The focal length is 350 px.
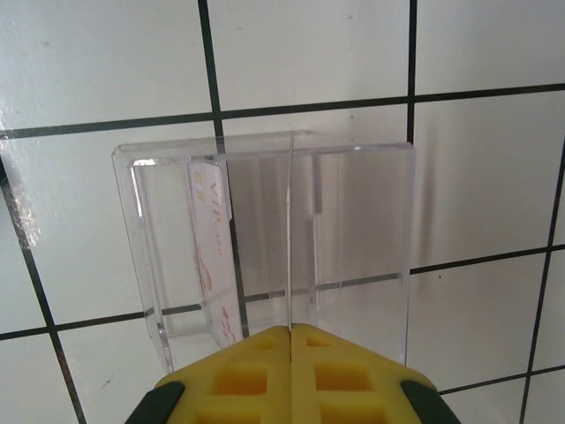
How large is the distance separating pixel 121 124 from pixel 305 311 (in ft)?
0.46

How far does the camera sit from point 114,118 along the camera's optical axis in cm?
15.9

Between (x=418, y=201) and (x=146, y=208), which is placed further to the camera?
(x=418, y=201)

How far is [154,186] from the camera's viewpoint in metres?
0.17

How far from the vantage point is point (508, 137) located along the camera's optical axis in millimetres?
196

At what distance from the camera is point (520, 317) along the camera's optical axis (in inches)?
9.32

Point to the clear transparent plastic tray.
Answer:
(362,230)

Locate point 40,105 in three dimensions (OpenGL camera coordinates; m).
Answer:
(-0.107, 0.049, -0.152)

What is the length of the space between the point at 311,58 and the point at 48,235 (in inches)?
6.04

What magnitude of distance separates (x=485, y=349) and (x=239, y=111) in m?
0.23

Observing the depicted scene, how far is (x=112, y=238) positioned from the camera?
0.17m

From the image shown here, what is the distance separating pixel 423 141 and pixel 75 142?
17.4cm

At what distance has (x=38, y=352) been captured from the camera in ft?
0.60

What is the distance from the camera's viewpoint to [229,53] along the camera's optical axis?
160 mm

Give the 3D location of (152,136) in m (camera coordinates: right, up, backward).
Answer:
(-0.061, 0.037, -0.164)

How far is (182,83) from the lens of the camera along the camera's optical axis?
0.524 ft

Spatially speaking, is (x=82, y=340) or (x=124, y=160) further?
(x=82, y=340)
